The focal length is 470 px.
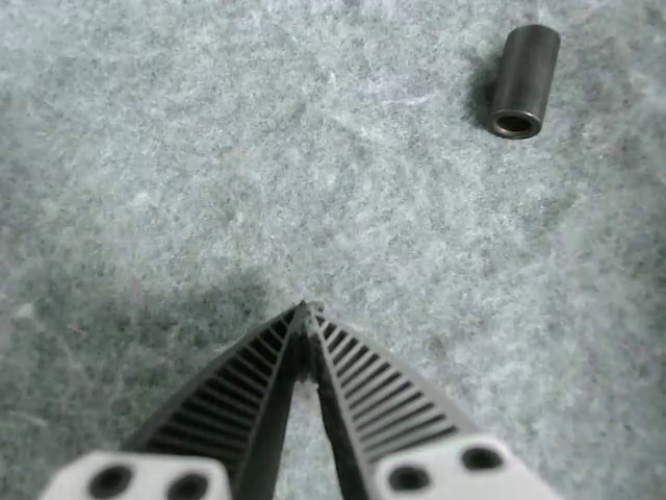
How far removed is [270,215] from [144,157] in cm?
4.8

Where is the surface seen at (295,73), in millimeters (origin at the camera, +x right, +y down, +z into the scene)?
(-13, -63, 167)

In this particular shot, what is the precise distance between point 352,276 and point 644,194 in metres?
0.101

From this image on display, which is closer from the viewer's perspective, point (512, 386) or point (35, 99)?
point (512, 386)

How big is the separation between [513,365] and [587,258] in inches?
1.66

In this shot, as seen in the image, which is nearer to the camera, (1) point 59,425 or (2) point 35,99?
(1) point 59,425

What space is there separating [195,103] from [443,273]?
0.341 feet

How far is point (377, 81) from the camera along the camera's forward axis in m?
0.166

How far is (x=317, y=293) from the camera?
15.1 cm

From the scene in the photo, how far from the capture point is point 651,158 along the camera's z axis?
15.8 centimetres

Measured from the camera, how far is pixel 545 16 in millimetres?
170

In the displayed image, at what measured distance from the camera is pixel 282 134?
16.2 centimetres

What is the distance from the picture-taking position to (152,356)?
0.147 meters

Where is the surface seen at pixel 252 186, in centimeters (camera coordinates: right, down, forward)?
(-2.7, -2.1, 15.9)

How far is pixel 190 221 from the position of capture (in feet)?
0.513

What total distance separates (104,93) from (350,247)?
103 mm

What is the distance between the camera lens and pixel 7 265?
0.506 ft

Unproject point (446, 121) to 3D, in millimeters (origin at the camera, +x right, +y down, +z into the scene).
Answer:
(39, -44, 162)

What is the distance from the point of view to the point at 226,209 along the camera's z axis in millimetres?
157

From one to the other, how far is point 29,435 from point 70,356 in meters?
0.026
